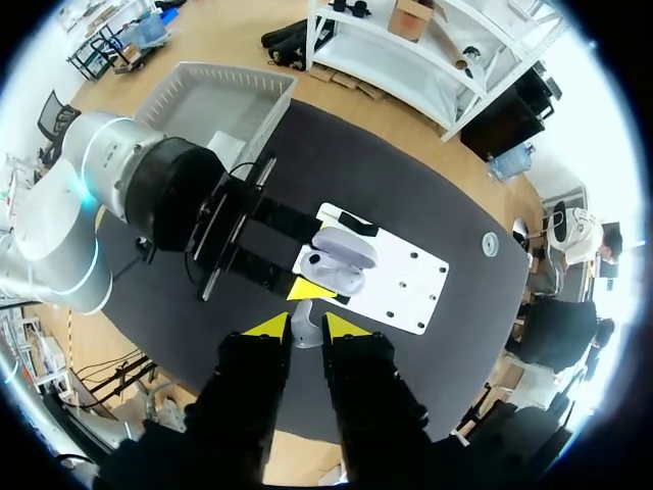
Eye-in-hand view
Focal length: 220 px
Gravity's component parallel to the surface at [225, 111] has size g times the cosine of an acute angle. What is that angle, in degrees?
89°

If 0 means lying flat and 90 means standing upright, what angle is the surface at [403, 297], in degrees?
0°

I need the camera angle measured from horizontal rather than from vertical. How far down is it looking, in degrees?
81°

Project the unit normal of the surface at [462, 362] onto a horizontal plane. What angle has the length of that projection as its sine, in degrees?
0°

